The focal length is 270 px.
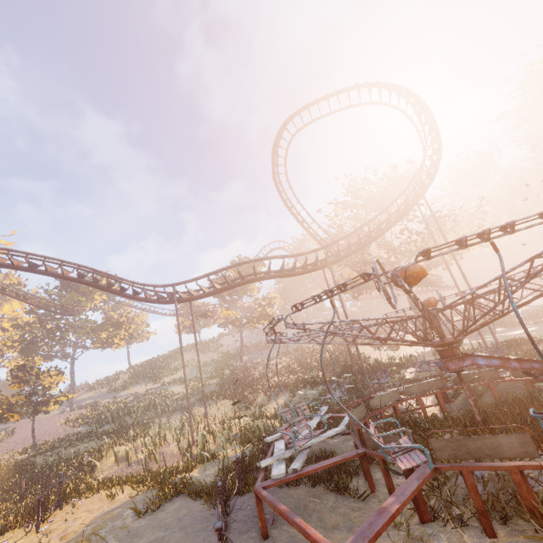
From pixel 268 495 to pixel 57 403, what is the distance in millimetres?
27423

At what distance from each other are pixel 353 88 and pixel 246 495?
26.2 metres

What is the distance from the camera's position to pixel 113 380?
5175cm

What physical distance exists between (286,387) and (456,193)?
5113 centimetres

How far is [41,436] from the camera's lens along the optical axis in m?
27.2

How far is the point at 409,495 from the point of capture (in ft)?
13.7

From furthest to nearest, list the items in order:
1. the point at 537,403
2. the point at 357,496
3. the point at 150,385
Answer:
the point at 150,385
the point at 537,403
the point at 357,496

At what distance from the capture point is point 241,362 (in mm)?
39656

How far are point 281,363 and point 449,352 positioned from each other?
31565mm

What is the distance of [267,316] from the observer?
124ft

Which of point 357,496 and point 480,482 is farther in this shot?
point 357,496

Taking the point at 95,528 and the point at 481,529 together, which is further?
the point at 95,528

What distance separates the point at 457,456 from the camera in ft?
15.5

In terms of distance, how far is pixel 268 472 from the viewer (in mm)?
8281

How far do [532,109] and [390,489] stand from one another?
7361cm

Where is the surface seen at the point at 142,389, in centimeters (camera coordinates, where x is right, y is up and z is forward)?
(-1938, -1785, 4094)

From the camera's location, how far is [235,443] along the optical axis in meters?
14.7

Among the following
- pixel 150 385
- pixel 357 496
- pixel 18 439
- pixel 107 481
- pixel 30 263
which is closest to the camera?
pixel 357 496

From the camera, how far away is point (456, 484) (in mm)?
5547

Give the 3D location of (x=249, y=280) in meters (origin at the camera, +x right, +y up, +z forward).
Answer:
(-1.41, -0.58, 17.73)

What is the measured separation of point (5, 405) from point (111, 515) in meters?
21.1

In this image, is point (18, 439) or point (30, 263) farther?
point (18, 439)

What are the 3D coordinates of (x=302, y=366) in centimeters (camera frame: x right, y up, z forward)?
(357, -1092, 3133)
